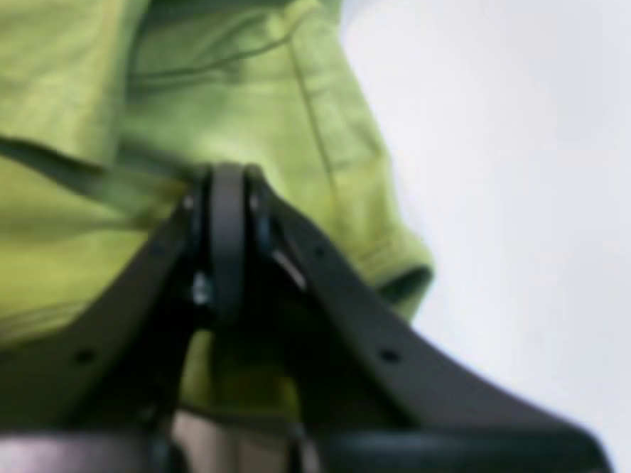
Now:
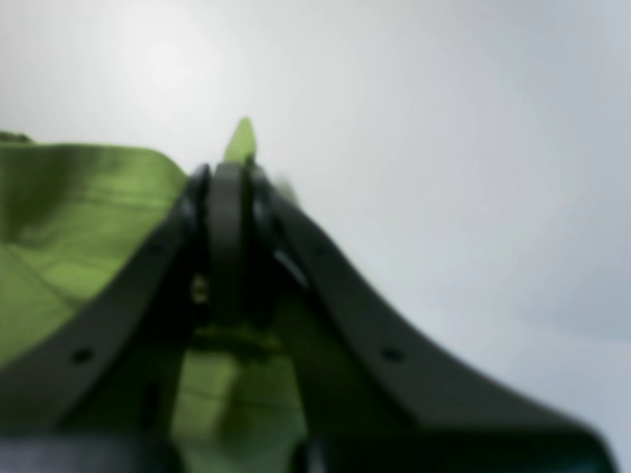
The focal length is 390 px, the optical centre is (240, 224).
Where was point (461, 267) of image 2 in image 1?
out of view
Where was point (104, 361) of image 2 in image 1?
on the gripper
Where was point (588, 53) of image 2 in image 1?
out of view
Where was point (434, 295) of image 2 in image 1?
out of view
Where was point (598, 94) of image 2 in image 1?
out of view
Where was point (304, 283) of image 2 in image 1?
on the gripper
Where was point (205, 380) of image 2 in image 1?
out of view
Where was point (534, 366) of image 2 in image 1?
out of view
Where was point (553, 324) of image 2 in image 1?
out of view
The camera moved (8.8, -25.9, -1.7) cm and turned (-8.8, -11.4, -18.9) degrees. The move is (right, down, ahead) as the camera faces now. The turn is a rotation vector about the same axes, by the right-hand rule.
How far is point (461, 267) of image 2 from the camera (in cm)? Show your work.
Same point in image 1: out of view, so can't triangulate
Depth by eye ≈ 12.7 cm
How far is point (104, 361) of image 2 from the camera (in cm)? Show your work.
Same point in image 1: it moves with the camera, so can't triangulate
Depth by eye ≈ 5.6 cm
